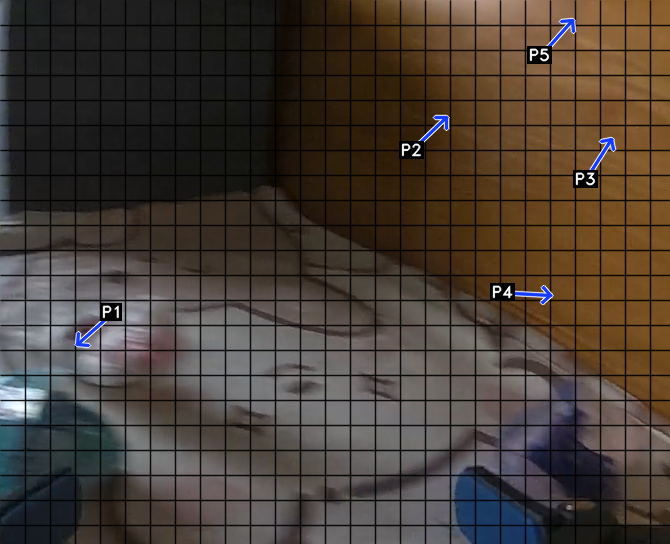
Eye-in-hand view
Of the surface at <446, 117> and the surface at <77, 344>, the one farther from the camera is the surface at <446, 117>.
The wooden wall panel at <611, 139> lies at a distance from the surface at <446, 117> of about 7 in.
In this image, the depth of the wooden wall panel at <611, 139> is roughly 16 in.
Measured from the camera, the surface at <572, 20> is 16 in away.
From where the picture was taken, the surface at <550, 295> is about 18 in away.
